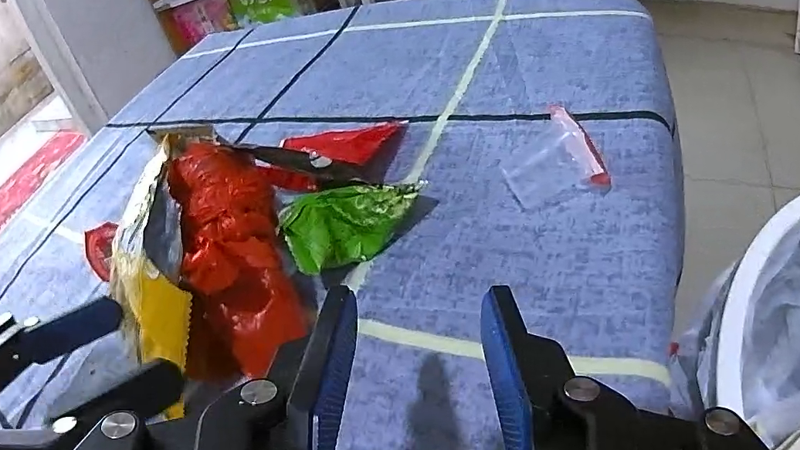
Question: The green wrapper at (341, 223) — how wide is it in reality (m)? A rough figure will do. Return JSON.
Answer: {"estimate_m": 0.04}

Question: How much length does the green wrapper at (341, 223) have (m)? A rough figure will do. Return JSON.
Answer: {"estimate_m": 0.06}

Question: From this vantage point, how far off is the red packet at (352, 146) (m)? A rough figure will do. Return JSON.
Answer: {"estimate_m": 0.28}

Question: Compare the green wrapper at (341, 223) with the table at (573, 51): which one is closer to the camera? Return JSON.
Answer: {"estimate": "green wrapper"}

